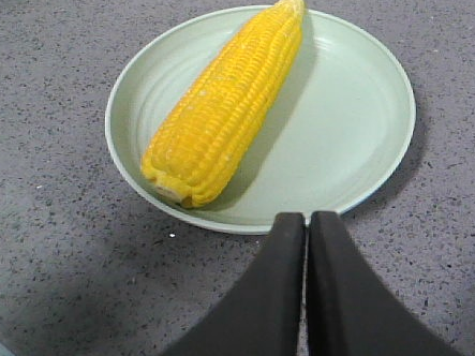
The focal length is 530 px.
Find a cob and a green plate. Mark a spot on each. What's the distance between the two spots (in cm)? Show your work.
Cob: at (193, 156), depth: about 28.1 cm
Green plate: at (334, 137), depth: about 32.3 cm
Difference across the image: about 7.7 cm
Depth difference = 32.3 - 28.1 = 4.2 cm
Distance = sqrt(difference across the image^2 + depth difference^2) = sqrt(7.7^2 + 4.2^2) = 8.8 cm
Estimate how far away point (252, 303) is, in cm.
8.0
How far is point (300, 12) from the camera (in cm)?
37.4
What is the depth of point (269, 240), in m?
0.103
